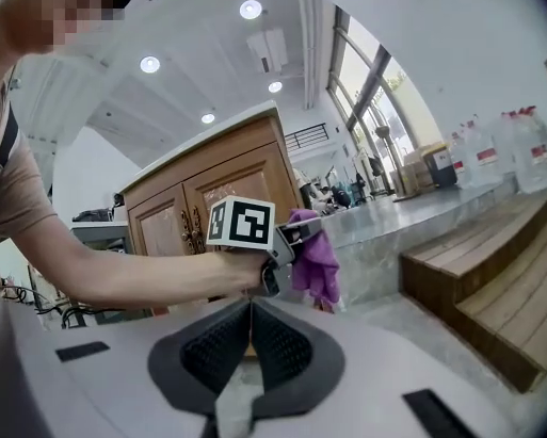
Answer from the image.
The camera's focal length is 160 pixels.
How much distance separates the camera from the cloth at (317, 256)? In centimetres, please. A rough figure will do. Say it as you would aloud. Answer: Twenty-nine centimetres
Pixel (375, 95) further away than pixel (294, 149)? Answer: No
Does the gap between the lens and pixel (377, 162) exceed 550 centimetres? Answer: No
distance from camera to pixel (382, 167)? In centimetres, please. A rough figure will do. Say it as you would aloud. Answer: Three hundred eighty-four centimetres
For this image, determine the depth of pixel (112, 192). In centimetres, please. A rough figure will do. Say it as you would aloud. Answer: Two hundred sixty-seven centimetres
Pixel (127, 171) vs pixel (358, 279): is the first one nearer the camera? Answer: No
